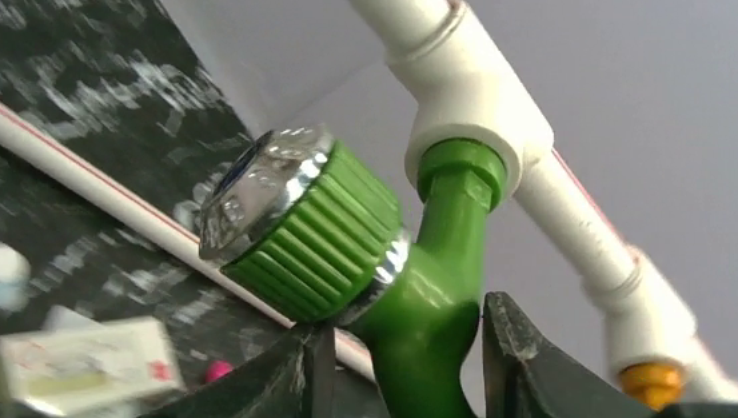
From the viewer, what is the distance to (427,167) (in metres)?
0.18

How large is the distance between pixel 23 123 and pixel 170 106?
0.588 feet

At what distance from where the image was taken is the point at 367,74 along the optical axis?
66.6 cm

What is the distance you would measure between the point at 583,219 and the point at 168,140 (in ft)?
1.62

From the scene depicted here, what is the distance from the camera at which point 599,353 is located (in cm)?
68.2

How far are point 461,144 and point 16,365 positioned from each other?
0.33 metres

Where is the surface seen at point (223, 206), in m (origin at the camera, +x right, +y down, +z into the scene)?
(-0.028, 0.000, 0.119)

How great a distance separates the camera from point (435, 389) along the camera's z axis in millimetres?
83

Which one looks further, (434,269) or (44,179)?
(44,179)

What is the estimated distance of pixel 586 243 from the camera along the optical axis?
227 millimetres

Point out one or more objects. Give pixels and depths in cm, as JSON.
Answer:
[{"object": "green elbow-shaped plastic faucet", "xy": [421, 299], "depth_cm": 12.5}, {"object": "chrome cap", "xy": [264, 194], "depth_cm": 11.3}, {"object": "white plastic pipe tee", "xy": [475, 100], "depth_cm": 17.5}]

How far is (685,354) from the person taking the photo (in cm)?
23.7

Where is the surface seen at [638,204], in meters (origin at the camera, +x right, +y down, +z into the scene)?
(0.296, -0.005, 0.604)

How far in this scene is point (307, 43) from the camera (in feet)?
2.23

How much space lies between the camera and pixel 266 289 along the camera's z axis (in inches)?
4.65

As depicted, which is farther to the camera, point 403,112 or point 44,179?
point 403,112

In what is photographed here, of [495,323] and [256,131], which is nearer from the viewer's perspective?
[495,323]

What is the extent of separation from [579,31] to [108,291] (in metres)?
0.49
